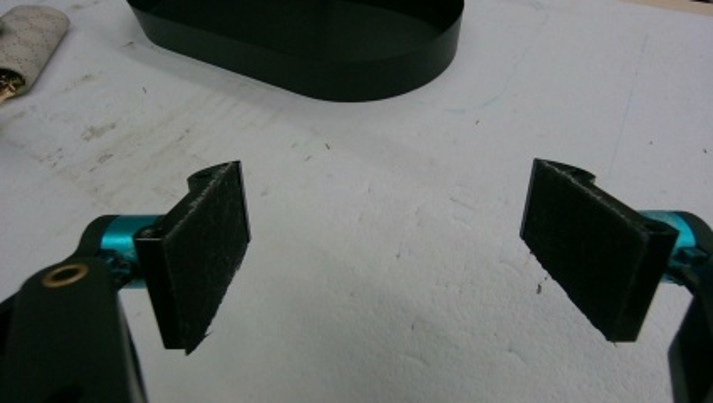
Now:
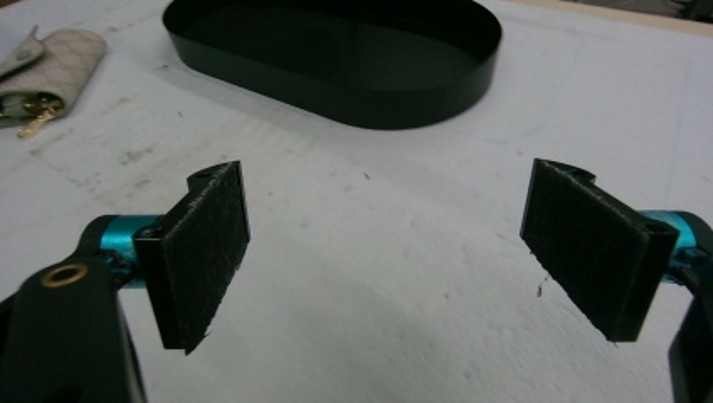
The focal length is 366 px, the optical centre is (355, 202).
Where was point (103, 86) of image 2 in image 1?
[66, 64]
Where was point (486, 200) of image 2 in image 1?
[442, 167]
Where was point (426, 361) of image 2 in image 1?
[374, 316]
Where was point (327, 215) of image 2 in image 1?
[286, 184]
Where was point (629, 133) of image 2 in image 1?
[584, 101]
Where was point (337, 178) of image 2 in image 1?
[298, 149]
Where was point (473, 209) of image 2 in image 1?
[429, 175]
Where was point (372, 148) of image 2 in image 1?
[334, 119]
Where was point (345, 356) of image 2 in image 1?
[297, 314]
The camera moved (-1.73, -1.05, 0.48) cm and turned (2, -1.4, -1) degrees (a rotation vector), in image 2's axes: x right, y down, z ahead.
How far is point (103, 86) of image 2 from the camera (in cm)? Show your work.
Match in image 1: (66, 64)
Lens distortion: small
Without the rotation = (66, 64) rotated by (-2, 1.4, 1) degrees = (86, 76)
Disparity in x = 86 - 103 = -17 px
Pixels from centre = 86 - 355 = -269 px
Depth = (focal length × move right - pixels from centre × move ahead) / disparity = (366 × (-1.73) - (-269) × 0.48) / (-17) = (-633.18 - (-129.12)) / (-17) = -504.06 / (-17) = 29.7 cm
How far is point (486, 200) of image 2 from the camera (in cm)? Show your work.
Match in image 1: (442, 167)
Lens distortion: small
Without the rotation = (442, 167) rotated by (-2, 1.4, 1) degrees = (452, 181)
Disparity in x = 452 - 486 = -34 px
Pixels from centre = 452 - 355 = 97 px
Depth = (focal length × move right - pixels from centre × move ahead) / disparity = (366 × (-1.73) - 97 × 0.48) / (-34) = (-633.18 - 46.56) / (-34) = -679.74 / (-34) = 20.0 cm
